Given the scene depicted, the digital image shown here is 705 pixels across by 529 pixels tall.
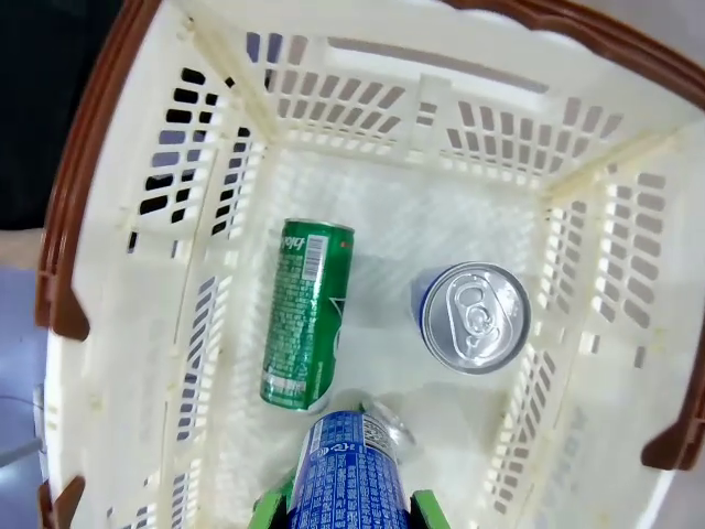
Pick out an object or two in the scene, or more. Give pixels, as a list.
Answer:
- slim blue can (353, 477)
- silver-topped blue can (474, 317)
- green can (305, 314)

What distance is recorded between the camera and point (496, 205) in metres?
0.217
